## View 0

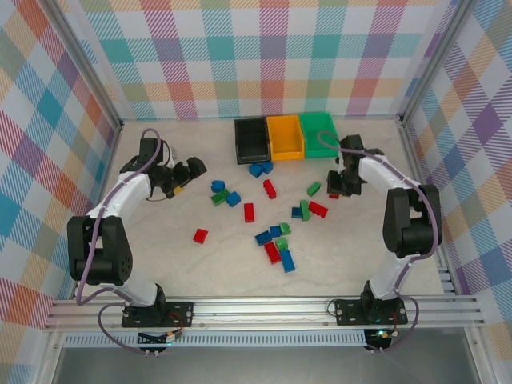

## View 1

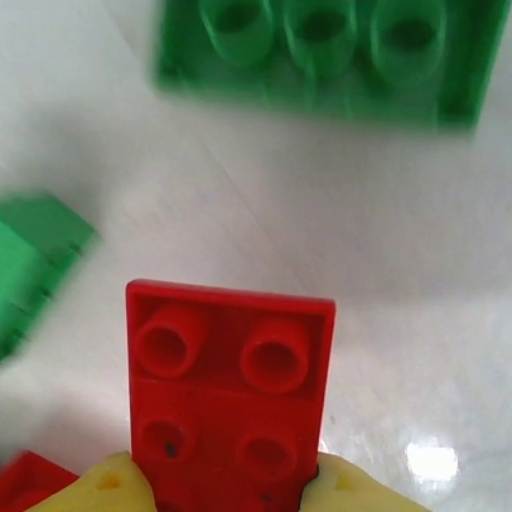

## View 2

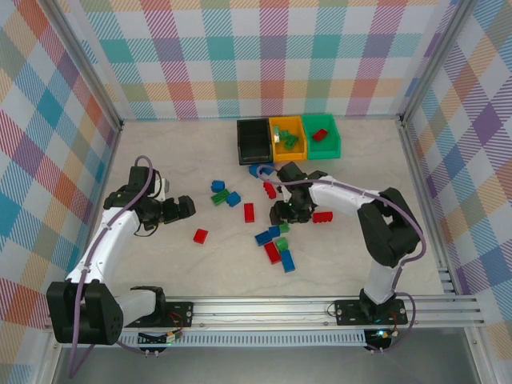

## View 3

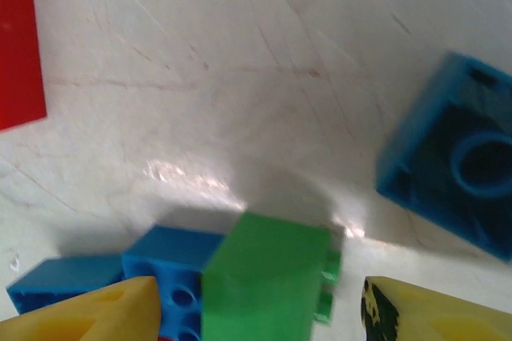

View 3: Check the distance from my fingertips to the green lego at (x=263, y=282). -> 5 millimetres
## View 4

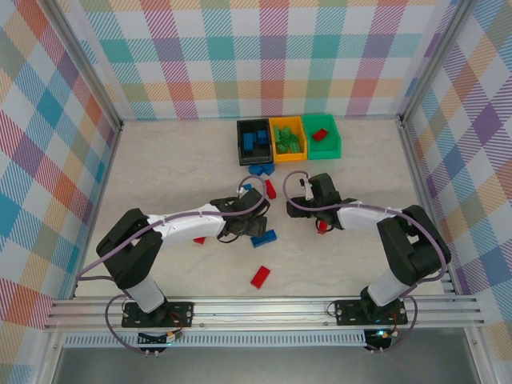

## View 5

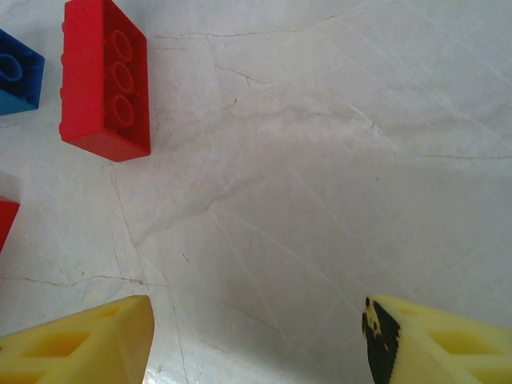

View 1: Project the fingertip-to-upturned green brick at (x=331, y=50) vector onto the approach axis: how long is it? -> 36 millimetres
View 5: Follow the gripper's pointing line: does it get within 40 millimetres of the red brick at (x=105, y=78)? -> no
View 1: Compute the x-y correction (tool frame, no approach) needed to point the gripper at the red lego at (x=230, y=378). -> 1 millimetre to the right, 27 millimetres up
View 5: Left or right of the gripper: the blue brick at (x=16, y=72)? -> left
